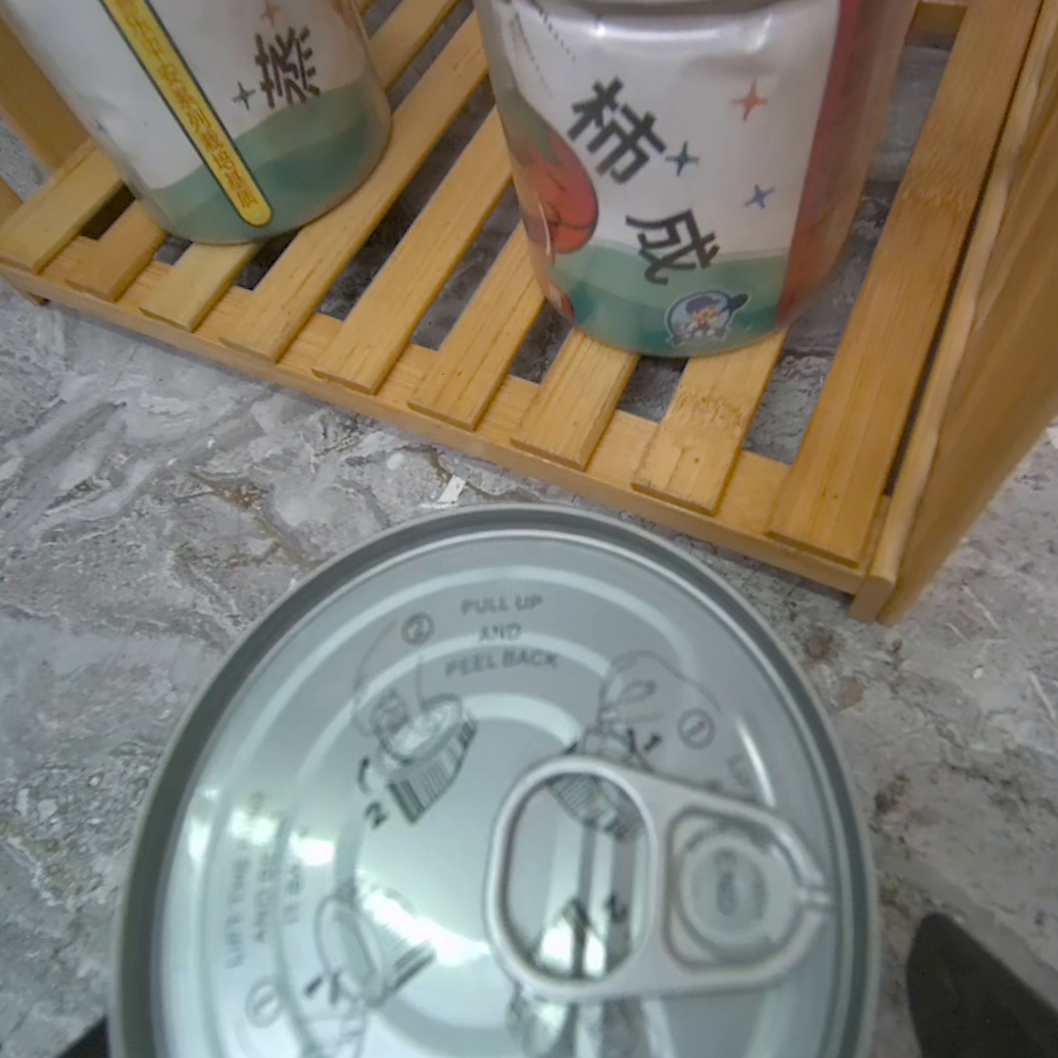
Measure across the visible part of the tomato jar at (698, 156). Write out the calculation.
Actual size: about 7.4 cm
Opposite edges: (512, 156), (871, 156)
Size in pixels = 871 - 512 = 359 px
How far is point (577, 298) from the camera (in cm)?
16.4
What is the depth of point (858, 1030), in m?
0.06
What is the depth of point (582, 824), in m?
0.07
